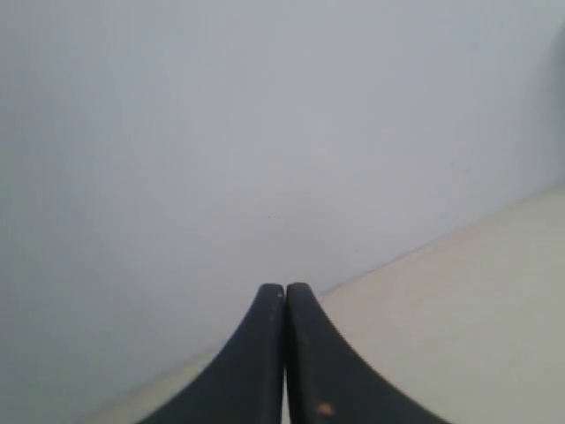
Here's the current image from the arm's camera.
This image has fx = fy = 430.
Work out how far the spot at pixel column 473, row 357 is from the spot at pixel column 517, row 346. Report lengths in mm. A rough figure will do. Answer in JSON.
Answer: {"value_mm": 41}
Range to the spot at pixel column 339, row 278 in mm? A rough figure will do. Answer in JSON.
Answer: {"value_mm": 635}
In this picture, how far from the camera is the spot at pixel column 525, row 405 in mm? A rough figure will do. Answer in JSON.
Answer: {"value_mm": 343}
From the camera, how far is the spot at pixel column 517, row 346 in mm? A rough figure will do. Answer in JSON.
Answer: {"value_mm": 397}
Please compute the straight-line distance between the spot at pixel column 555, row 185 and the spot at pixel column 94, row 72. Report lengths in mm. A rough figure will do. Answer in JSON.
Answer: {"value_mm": 625}
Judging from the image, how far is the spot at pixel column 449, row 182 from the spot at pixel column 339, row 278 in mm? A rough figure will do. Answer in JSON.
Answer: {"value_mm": 205}
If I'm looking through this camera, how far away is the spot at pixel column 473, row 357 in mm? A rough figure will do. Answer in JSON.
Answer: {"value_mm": 417}
